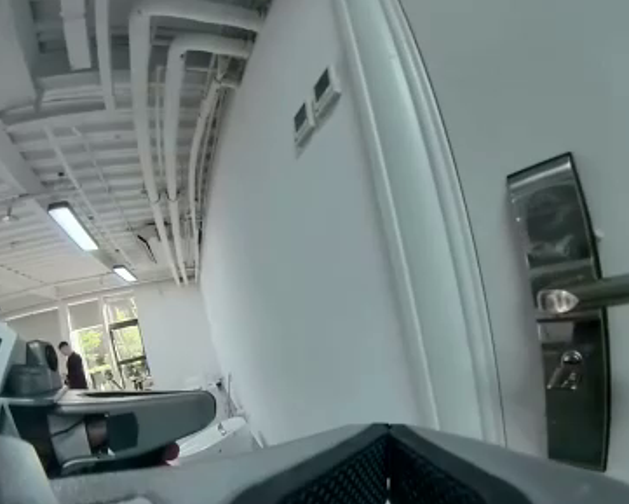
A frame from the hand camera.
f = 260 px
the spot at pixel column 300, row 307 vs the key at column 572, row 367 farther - The spot at pixel column 300, row 307
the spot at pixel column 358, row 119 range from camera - 44.7 cm
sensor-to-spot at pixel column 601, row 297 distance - 10.9 cm
